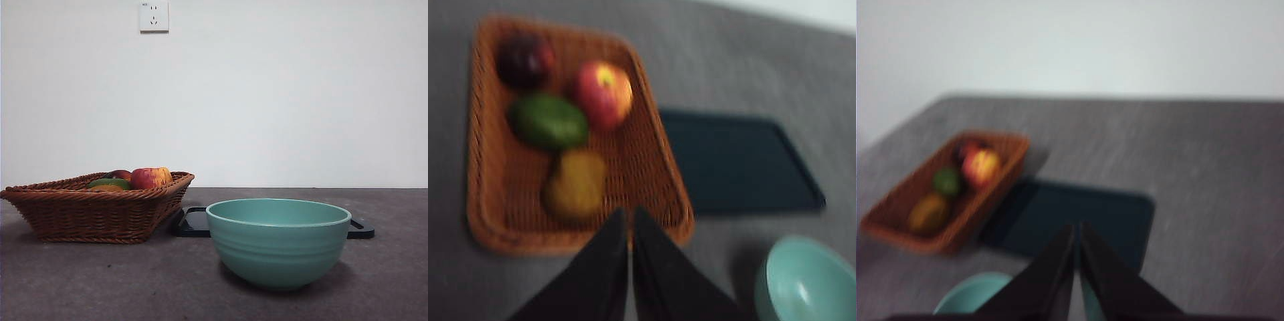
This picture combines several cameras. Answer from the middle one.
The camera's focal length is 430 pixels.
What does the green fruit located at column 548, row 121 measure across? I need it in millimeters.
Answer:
The width across the green fruit located at column 548, row 121 works out to 78 mm.
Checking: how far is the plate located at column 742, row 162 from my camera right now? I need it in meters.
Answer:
The camera sees the plate located at column 742, row 162 at a depth of 0.573 m.
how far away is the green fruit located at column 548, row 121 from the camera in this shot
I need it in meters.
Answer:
The green fruit located at column 548, row 121 lies at roughly 0.418 m from the camera.
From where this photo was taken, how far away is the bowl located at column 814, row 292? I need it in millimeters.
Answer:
From the viewpoint of this photo, the bowl located at column 814, row 292 is 451 mm away.
